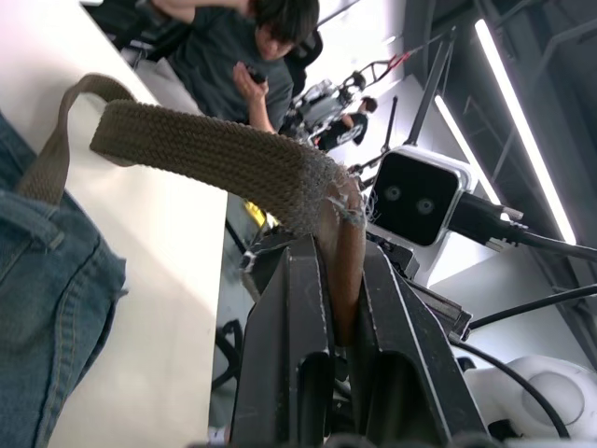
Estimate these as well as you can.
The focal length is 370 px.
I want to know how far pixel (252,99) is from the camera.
102.0cm

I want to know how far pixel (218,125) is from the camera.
9.5cm

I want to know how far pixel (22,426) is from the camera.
17.3cm

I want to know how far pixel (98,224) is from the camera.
29.2cm

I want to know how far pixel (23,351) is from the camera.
18.5cm

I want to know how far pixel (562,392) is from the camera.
24.5cm

